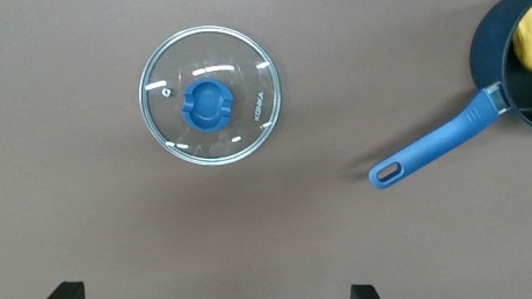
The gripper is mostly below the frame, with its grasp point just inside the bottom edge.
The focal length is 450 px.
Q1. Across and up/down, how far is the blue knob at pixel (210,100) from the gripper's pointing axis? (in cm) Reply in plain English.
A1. To center the blue knob at pixel (210,100) on the tool axis, the gripper moves 3.3 cm to the left and 5.8 cm up.

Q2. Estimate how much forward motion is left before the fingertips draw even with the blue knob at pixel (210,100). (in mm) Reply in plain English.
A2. The gripper's remaining advance to be level with the blue knob at pixel (210,100) is 349 mm.

